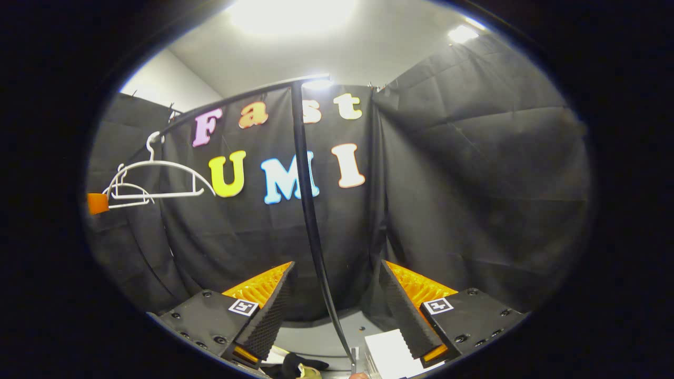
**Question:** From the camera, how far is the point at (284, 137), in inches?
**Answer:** 38.6 in

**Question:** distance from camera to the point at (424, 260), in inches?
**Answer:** 25.3 in

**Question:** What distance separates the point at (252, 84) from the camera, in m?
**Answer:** 2.167 m

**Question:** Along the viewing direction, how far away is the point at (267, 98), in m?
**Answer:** 0.990 m

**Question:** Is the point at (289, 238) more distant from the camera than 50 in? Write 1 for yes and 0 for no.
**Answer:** 0

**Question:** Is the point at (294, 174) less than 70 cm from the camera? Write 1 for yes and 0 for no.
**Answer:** 0

